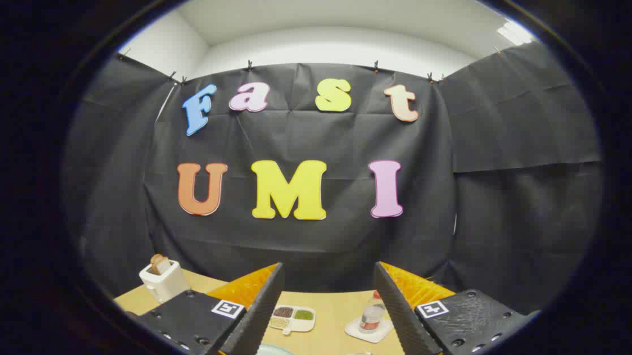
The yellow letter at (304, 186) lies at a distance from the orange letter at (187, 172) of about 62.0cm.
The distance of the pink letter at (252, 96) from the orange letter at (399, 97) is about 81.2cm.
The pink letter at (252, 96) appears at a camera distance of 78.1cm.
